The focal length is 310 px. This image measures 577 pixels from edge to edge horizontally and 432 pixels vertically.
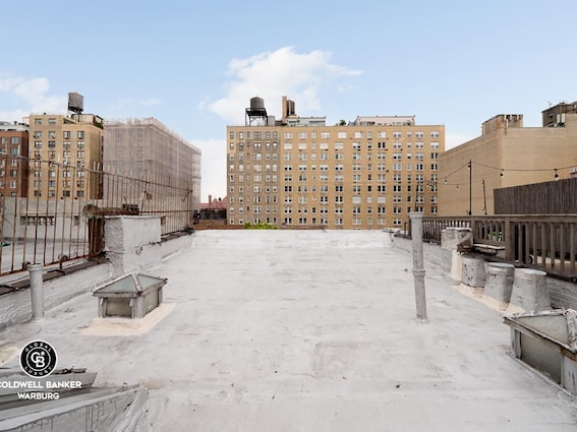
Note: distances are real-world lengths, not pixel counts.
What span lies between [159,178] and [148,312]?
123ft

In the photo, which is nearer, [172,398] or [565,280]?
[172,398]

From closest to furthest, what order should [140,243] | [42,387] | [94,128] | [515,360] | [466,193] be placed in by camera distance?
[42,387] < [515,360] < [140,243] < [466,193] < [94,128]

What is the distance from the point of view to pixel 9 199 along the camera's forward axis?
27393mm

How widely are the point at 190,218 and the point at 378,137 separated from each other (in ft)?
219

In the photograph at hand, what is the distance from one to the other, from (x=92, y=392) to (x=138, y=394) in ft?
1.37

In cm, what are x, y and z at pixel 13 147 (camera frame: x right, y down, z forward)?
(-6918, -1720, 7806)

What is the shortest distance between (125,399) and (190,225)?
637 inches

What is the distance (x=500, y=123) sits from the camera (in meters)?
45.5

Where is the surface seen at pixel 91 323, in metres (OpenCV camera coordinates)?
(-3.40, 1.85, 5.34)

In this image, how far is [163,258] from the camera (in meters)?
11.8

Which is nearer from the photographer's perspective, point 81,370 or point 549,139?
point 81,370

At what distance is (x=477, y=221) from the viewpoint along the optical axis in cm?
891

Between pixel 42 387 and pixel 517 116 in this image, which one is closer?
pixel 42 387

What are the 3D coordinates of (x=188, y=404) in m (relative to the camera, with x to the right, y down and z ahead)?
(-1.00, 1.88, 3.10)

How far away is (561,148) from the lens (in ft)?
141

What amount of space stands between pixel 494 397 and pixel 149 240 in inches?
386

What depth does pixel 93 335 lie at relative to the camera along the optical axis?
15.8ft

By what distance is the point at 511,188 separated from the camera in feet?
53.7

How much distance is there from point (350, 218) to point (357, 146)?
17.8 m

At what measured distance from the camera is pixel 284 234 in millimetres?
17063

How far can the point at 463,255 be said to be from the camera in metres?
8.51

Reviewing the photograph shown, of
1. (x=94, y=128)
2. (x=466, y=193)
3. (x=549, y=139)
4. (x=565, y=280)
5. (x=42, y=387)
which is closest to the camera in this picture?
(x=42, y=387)
